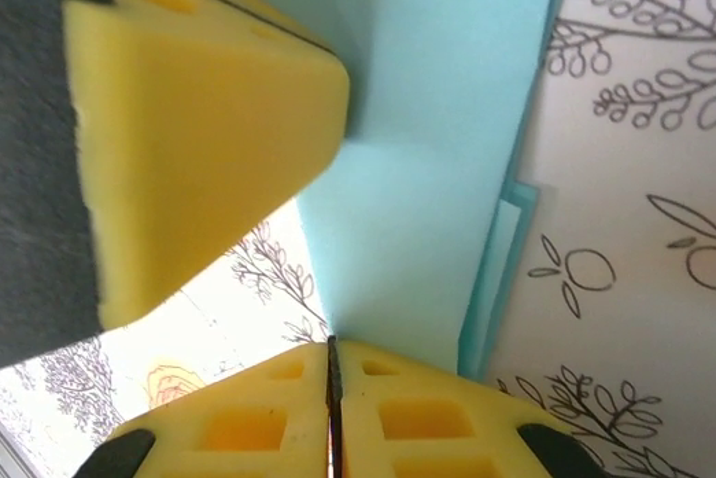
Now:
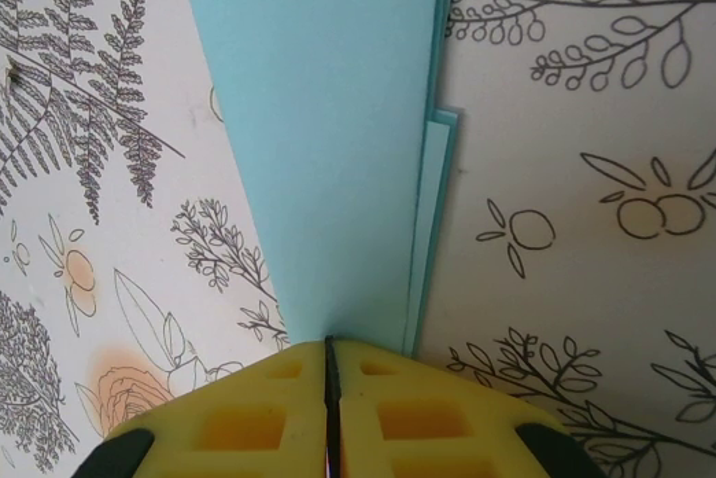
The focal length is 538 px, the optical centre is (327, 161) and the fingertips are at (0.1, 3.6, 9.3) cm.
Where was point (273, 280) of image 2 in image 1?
[322, 299]
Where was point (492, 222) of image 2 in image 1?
[545, 259]
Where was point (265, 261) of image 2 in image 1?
[309, 279]
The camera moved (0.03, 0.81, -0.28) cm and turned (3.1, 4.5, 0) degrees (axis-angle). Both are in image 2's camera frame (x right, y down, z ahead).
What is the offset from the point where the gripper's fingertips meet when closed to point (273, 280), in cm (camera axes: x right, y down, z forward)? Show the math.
In image 1: (322, 299)
Lens distortion: small
Without the rotation = (322, 299) rotated by (-3.1, -4.5, 0) degrees = (279, 331)
Disparity in y = 331 - 280 = 51 px
Pixels from centre = 331 - 161 = 170 px
Depth = (focal length × move down - pixels from centre × move ahead) / disparity = (538 × 0.81 - 170 × (-0.28)) / 51 = (435.78 - (-47.6)) / 51 = 483.38 / 51 = 9.5 cm
Right of the camera = (x - centre x) × depth / focal length = (273 - 327) × 9.5 / 538 = -1.0 cm
Down from the camera = (y - centre y) × depth / focal length = (280 - 161) × 9.5 / 538 = 2.1 cm
From the fingertips = (right, down, depth) - fingertips = (-1.0, 2.1, 9.5) - (0.1, 3.6, 9.3) = (-1.1, -1.5, 0.2) cm
If I closed now, would that point be between the fingertips? maybe
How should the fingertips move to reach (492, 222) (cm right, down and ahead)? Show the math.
In image 1: (545, 259)
Lens distortion: small
Without the rotation = (545, 259) rotated by (-3.1, -4.5, 0) degrees = (499, 286)
Disparity in y = 286 - 222 = 64 px
Pixels from centre = 286 - 161 = 125 px
Depth = (focal length × move down - pixels from centre × move ahead) / disparity = (538 × 0.81 - 125 × (-0.28)) / 64 = (435.78 - (-35)) / 64 = 470.78 / 64 = 7.4 cm
Right of the camera = (x - centre x) × depth / focal length = (492 - 327) × 7.4 / 538 = 2.3 cm
Down from the camera = (y - centre y) × depth / focal length = (222 - 161) × 7.4 / 538 = 0.8 cm
From the fingertips = (right, down, depth) - fingertips = (2.3, 0.8, 7.4) - (0.1, 3.6, 9.3) = (2.2, -2.8, -1.9) cm
If I closed now, would that point be between the fingertips? no
